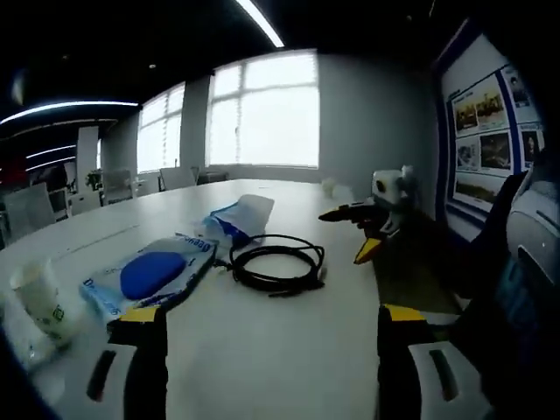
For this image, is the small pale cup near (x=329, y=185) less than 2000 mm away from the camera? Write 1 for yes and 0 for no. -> 1
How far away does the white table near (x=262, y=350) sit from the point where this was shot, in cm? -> 13.3 cm
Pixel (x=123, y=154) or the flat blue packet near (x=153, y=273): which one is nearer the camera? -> The flat blue packet near (x=153, y=273)
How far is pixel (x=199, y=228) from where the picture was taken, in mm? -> 347 mm
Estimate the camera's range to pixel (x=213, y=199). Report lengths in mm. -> 793 mm
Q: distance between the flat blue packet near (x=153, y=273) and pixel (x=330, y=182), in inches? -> 39.6 in
